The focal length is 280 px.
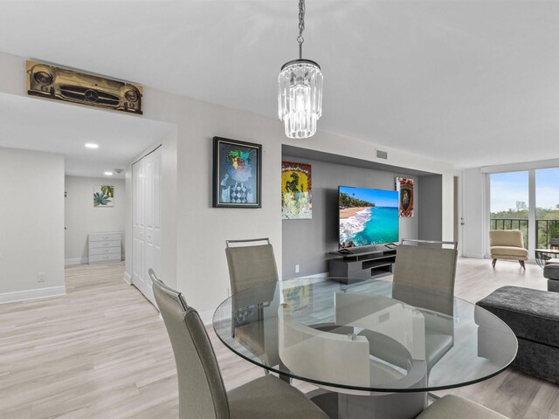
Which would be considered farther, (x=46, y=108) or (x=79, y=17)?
(x=46, y=108)

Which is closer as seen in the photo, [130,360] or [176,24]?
[176,24]

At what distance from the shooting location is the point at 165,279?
3.17 meters

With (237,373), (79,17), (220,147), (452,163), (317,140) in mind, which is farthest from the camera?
(452,163)

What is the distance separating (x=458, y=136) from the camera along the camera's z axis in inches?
177

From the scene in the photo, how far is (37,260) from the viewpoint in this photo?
401 centimetres

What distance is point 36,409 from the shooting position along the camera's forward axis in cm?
172

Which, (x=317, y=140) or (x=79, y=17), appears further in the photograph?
(x=317, y=140)

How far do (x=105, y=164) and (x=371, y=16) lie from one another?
5150 mm

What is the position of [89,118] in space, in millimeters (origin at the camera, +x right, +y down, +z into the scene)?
(-1816, -873, 2717)

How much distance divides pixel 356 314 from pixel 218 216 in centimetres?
188

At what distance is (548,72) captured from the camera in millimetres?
2420

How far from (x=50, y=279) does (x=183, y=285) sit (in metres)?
2.61

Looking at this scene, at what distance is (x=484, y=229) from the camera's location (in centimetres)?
735

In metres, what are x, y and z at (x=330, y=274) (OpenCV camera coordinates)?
(0.87, 1.11, 4.84)

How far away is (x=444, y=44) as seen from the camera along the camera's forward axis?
6.62 feet

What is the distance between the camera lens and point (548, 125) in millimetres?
3885

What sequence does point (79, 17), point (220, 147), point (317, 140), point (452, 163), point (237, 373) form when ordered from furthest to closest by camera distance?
point (452, 163) → point (317, 140) → point (220, 147) → point (237, 373) → point (79, 17)

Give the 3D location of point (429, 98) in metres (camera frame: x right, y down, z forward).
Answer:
(1.58, -1.18, 3.01)

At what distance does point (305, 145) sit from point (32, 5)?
2.88 m

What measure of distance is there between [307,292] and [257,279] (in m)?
0.41

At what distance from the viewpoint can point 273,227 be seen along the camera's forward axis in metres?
3.59

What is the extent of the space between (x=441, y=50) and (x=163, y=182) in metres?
2.89
